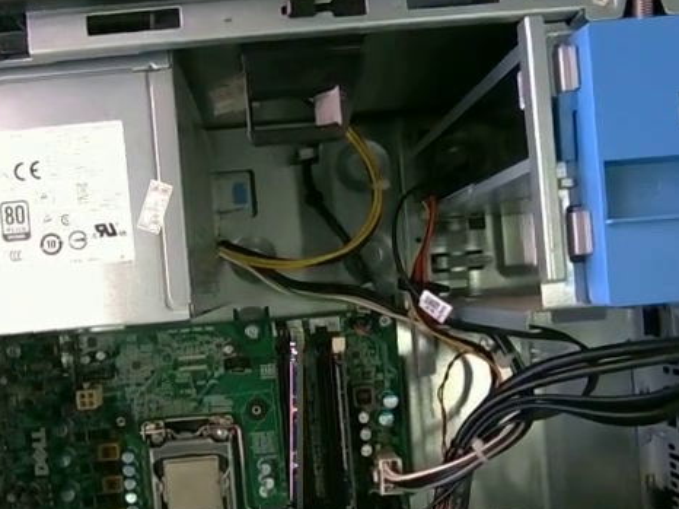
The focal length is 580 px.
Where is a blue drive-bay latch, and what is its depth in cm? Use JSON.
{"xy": [646, 162], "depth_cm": 16.5}
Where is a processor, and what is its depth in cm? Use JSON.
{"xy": [190, 487], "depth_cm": 31.1}
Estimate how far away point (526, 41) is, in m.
0.167
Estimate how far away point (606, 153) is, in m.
0.162
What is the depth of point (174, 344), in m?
0.317
